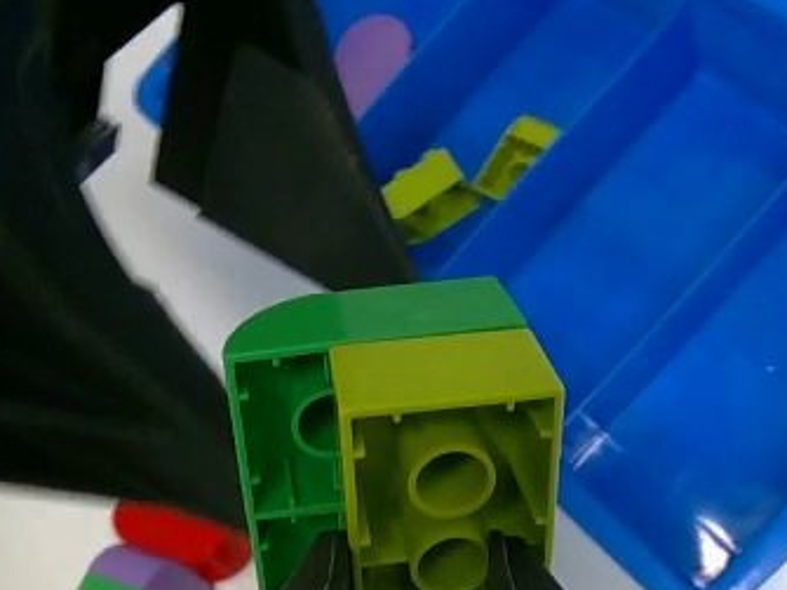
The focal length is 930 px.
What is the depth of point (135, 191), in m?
0.519
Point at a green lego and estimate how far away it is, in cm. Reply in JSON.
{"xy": [452, 419], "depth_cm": 13.4}
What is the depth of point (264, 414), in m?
0.148
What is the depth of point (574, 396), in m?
0.415
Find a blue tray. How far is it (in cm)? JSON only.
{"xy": [776, 240], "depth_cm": 39.2}
